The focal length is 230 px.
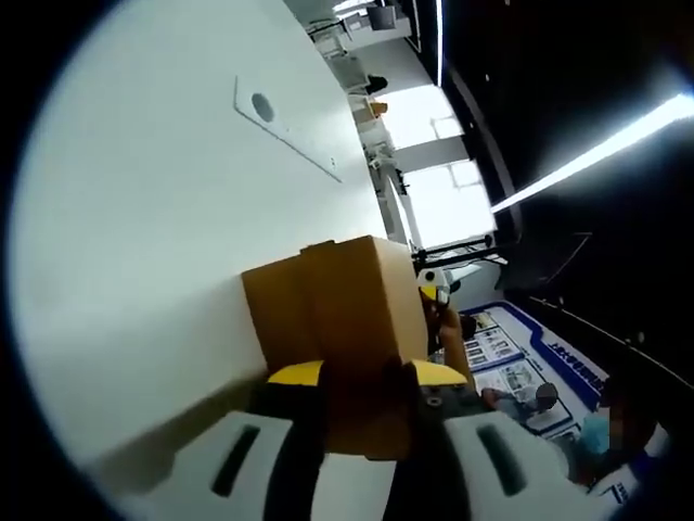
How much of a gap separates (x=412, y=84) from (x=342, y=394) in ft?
20.938

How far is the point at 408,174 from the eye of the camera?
4890 mm

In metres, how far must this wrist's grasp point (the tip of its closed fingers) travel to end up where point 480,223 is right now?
5.387

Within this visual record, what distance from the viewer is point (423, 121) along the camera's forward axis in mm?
4585

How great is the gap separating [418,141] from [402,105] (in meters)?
1.073

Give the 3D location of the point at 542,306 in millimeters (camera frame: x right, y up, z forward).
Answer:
(3270, -751, 3112)

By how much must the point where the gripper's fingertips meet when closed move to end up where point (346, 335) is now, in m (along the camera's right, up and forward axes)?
(-0.007, 0.007, 0.010)

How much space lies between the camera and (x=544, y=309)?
9.933 ft

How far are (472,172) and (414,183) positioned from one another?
1464 millimetres

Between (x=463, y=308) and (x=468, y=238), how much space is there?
160.4cm

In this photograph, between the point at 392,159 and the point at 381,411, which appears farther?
the point at 392,159

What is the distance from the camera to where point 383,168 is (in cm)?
463.4

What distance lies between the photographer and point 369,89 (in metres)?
2.566

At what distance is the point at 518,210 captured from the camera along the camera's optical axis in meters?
3.482

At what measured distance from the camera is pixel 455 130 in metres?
4.509

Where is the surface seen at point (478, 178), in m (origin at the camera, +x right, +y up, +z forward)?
(2.752, 2.040, 4.586)

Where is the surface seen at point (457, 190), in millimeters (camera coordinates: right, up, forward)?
(2186, 1717, 4720)

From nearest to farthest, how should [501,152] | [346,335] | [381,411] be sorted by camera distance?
[381,411] → [346,335] → [501,152]

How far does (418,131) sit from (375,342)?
18.793 ft

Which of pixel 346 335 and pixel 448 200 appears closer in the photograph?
pixel 346 335

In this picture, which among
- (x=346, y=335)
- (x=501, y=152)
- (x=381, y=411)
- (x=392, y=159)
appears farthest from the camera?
(x=392, y=159)

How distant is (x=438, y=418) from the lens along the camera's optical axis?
63 millimetres

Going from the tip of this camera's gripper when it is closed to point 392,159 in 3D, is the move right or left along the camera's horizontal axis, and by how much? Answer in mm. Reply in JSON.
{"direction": "right", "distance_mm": 646}

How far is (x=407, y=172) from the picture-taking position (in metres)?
4.864

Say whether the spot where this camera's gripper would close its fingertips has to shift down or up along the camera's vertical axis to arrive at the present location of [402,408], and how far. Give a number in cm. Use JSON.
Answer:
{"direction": "down", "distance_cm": 2.7}

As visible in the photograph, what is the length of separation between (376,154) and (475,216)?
8.541 feet
